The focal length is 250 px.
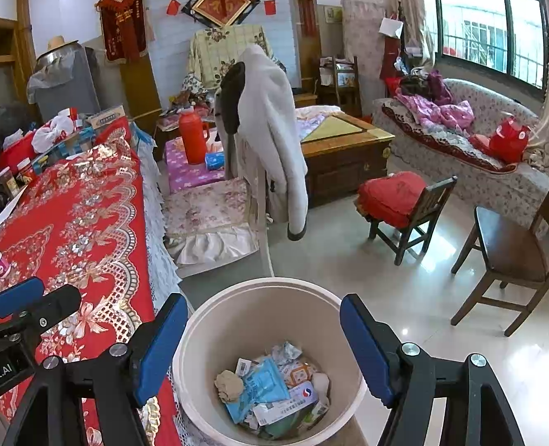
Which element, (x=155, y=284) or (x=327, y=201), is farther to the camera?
(x=327, y=201)

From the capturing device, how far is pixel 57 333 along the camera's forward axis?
25.9cm

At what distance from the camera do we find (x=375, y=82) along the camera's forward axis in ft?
8.628

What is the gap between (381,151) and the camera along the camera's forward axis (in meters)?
1.604

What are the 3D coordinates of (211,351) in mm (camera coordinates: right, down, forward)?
(-104, 218, 383)

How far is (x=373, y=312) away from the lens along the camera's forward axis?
1.061m

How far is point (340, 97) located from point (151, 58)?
2.229 meters

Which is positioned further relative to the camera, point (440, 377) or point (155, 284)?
point (155, 284)

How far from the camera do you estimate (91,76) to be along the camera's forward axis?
1.338 meters

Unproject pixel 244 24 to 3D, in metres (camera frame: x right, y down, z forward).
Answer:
(-0.294, -2.243, 2.208)

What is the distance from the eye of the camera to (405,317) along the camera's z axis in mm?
1016

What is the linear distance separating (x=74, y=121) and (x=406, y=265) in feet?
7.001

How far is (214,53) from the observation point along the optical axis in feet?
7.241

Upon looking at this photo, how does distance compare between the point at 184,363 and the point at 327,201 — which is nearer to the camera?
the point at 184,363

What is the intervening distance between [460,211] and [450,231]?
1.011 feet

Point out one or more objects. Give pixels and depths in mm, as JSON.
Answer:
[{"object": "red-clothed table", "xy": [92, 228], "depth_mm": 463}]

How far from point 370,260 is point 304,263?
36.0 centimetres

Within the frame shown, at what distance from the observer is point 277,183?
72.0 cm
